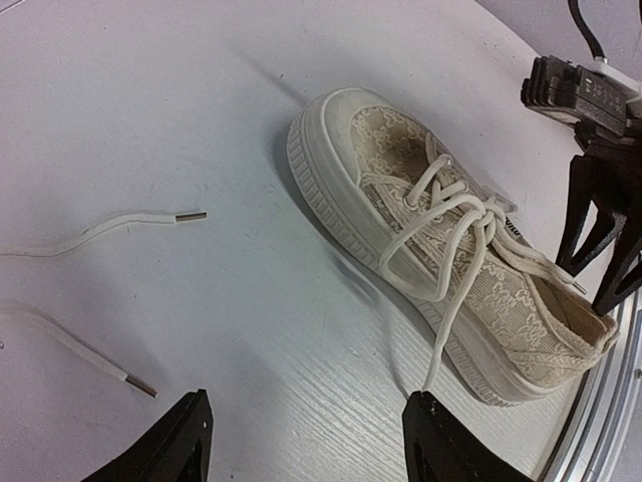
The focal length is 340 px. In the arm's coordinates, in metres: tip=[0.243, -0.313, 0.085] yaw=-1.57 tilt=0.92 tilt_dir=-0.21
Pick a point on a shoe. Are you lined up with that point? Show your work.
Shoe: at (386, 188)
Spot straight below the gripper: (272, 398)
Gap right in the picture ≈ 0.049 m
Gap up in the picture ≈ 0.105 m
Picture right, in the arm's axes = (cos(yaw), sin(yaw)) = (cos(-1.57), sin(-1.57)) = (0.001, -1.000)
Picture up, in the arm's axes = (-sin(yaw), cos(yaw)) = (1.000, 0.001)
Move = gap right * picture right + gap up * picture up = 0.049 * (0.001, -1.000) + 0.105 * (1.000, 0.001) = (0.105, -0.049) m
Goal = tip + move = (0.243, -0.313) + (0.105, -0.049) = (0.348, -0.362) m
Length of the move = sqrt(0.105^2 + (-0.049)^2) = 0.116 m
Lined up (within 0.02 m)? 0.116 >= 0.02, so no
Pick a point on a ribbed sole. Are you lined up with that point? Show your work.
Ribbed sole: at (317, 198)
Spot straight below the gripper: (272, 398)
Gap right in the picture ≈ 0.019 m
Gap up in the picture ≈ 0.112 m
Picture right, in the arm's axes = (cos(yaw), sin(yaw)) = (cos(-1.57), sin(-1.57)) = (0.001, -1.000)
Picture up, in the arm's axes = (-sin(yaw), cos(yaw)) = (1.000, 0.001)
Move = gap right * picture right + gap up * picture up = 0.019 * (0.001, -1.000) + 0.112 * (1.000, 0.001) = (0.112, -0.019) m
Goal = tip + move = (0.243, -0.313) + (0.112, -0.019) = (0.355, -0.332) m
Length of the move = sqrt(0.112^2 + (-0.019)^2) = 0.114 m
Lined up (within 0.02 m)? 0.114 >= 0.02, so no
